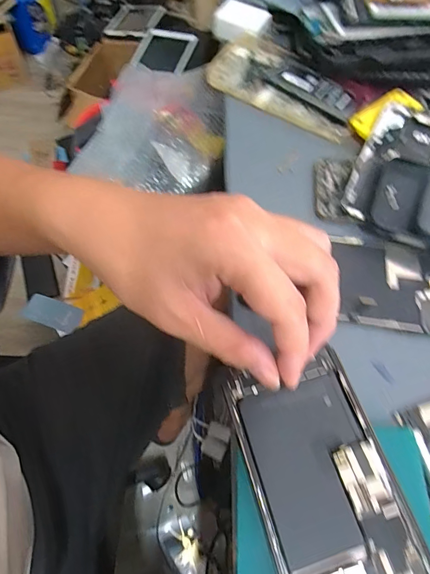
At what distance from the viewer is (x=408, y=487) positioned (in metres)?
0.217

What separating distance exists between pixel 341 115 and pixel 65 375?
43.0 cm

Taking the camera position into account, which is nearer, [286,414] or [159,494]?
[286,414]

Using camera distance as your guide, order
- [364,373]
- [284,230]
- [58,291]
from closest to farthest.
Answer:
[284,230], [364,373], [58,291]

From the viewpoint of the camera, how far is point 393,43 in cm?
35.6

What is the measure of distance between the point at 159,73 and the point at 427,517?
0.976 metres

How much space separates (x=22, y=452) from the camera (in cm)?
40.2

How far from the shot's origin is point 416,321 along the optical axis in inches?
10.56

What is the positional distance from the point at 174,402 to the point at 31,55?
1.644 meters

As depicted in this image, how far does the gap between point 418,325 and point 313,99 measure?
0.242 meters

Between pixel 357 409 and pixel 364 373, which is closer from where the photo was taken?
pixel 357 409

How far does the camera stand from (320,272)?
0.622 feet

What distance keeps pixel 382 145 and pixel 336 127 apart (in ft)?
0.165

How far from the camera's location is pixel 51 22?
58.12 inches

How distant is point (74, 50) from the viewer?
1.514 metres

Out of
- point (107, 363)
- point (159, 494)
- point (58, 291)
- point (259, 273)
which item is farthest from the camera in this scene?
point (58, 291)

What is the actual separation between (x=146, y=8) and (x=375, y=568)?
177.2 centimetres

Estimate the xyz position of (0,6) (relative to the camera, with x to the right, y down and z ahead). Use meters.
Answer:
(-0.754, -0.985, 1.280)

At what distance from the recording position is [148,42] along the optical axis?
3.928 feet

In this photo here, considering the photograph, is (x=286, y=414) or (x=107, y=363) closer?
(x=286, y=414)

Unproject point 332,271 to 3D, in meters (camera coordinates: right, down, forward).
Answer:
(0.062, -0.008, 0.192)

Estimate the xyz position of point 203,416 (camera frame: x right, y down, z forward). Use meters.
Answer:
(-0.023, 0.247, 0.695)

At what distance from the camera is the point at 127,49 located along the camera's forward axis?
4.193 ft
